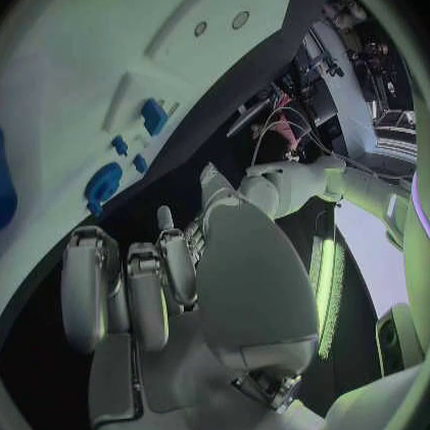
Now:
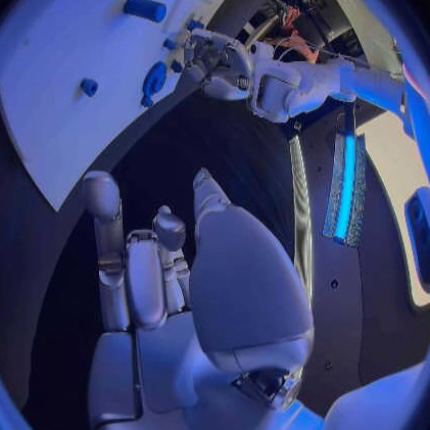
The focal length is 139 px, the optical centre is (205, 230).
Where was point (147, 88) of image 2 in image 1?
[90, 198]
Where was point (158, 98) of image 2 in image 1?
[118, 191]
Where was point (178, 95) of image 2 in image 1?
[150, 177]
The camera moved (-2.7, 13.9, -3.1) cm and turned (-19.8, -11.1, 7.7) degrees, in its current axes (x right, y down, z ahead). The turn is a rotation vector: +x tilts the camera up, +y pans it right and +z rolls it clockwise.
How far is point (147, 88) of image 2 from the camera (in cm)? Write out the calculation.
In image 1: (90, 198)
Lens distortion: too large to triangulate
Depth by eye ≈ 18.9 cm
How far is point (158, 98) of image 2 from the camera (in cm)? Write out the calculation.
In image 1: (118, 191)
Lens distortion: too large to triangulate
Depth by eye ≈ 28.4 cm
